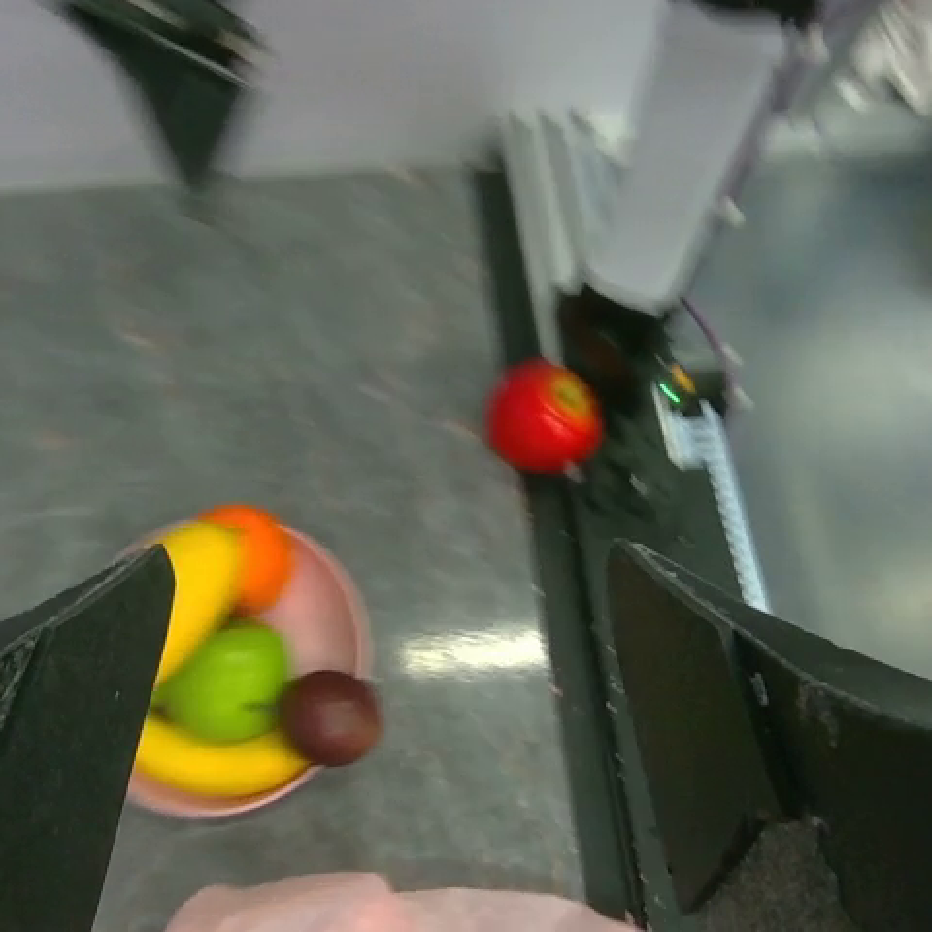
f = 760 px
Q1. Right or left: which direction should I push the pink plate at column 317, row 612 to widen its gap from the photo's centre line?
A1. left

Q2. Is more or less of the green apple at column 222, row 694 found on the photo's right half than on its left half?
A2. less

